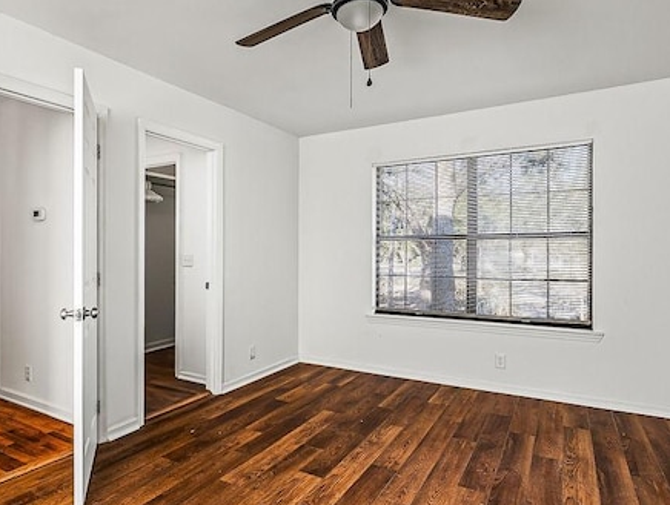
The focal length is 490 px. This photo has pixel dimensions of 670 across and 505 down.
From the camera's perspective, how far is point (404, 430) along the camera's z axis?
133 inches

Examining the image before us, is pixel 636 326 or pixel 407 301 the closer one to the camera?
pixel 636 326

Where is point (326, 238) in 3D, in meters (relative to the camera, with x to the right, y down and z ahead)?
(-0.11, -0.15, 5.07)

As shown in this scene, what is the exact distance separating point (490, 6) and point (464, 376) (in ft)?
10.8

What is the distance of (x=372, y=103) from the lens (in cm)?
411

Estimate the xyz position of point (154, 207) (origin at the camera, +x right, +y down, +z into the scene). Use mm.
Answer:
(-2238, -551, 5760)

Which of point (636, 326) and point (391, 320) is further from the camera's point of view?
point (391, 320)

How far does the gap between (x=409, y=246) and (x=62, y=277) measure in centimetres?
303

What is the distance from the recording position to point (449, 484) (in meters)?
2.66

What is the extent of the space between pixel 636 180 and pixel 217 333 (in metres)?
3.42

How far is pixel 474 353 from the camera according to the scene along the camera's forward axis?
4.43m

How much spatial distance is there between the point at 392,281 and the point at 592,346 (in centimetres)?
168

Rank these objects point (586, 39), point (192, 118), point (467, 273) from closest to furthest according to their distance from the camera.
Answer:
1. point (586, 39)
2. point (192, 118)
3. point (467, 273)

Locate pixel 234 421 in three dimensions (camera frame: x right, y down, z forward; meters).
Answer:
(-0.72, 1.19, 3.39)

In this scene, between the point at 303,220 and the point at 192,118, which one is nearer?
the point at 192,118

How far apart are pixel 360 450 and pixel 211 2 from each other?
2.64 meters

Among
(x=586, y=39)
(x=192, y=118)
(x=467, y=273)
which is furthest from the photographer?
(x=467, y=273)

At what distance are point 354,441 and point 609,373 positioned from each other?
2.14 metres

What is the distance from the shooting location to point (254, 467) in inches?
106

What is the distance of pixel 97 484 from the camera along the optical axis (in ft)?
7.87

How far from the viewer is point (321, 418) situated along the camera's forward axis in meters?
3.54

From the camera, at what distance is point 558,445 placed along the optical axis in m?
3.25

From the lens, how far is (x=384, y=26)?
8.89 feet
